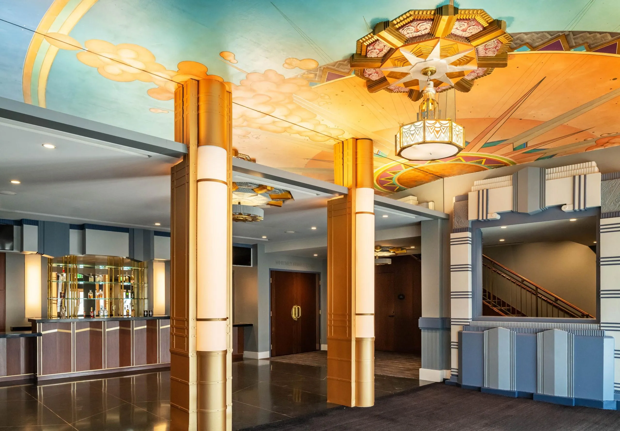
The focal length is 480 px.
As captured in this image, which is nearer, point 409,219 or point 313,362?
point 409,219

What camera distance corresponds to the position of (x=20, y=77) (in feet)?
17.5

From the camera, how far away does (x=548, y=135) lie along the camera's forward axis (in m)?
7.28

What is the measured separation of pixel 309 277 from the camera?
15188mm

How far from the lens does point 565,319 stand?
7656 mm

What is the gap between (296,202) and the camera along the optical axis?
804cm

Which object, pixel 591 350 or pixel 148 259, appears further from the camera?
pixel 148 259

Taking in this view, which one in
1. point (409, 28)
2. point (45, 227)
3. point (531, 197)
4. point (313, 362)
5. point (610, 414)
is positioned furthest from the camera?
point (313, 362)

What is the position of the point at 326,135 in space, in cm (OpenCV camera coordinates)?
(26, -122, 728)

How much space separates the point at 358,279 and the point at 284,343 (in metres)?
7.52

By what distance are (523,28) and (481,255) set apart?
17.8ft

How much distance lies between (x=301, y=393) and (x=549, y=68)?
5.99m

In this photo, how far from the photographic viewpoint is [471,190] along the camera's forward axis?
9.16 metres

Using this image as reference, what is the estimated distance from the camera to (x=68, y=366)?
9398 millimetres

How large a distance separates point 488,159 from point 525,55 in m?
3.79

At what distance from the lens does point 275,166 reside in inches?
351

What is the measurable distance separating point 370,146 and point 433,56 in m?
2.39

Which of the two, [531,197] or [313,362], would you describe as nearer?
[531,197]

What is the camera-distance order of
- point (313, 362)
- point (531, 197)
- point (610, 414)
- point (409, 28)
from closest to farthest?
1. point (409, 28)
2. point (610, 414)
3. point (531, 197)
4. point (313, 362)

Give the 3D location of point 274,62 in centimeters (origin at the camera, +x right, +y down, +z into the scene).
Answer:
(-38, -166, 517)

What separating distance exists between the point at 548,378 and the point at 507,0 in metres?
5.88

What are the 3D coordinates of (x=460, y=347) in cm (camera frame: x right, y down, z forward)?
(275, 241, 870)

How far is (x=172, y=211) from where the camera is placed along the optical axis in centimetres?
536
